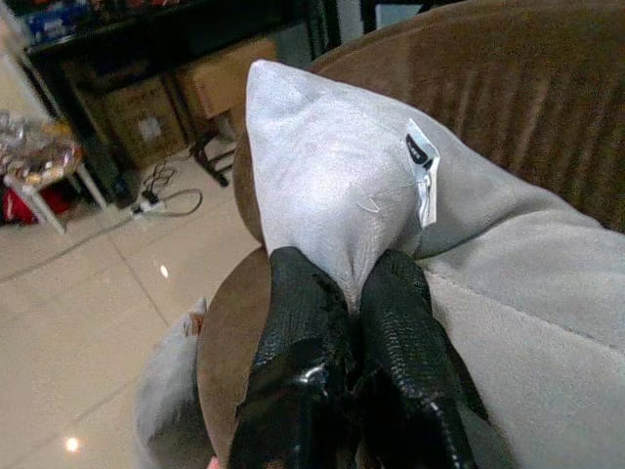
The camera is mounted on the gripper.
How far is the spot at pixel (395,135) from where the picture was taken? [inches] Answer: 4.3 inches
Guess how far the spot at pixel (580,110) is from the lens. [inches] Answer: 19.2 inches
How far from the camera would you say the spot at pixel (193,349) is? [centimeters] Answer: 66.1 centimeters
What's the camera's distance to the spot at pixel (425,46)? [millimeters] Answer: 616 millimeters
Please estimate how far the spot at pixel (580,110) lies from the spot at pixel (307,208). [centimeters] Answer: 53.7 centimeters
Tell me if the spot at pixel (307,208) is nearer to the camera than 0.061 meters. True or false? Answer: False
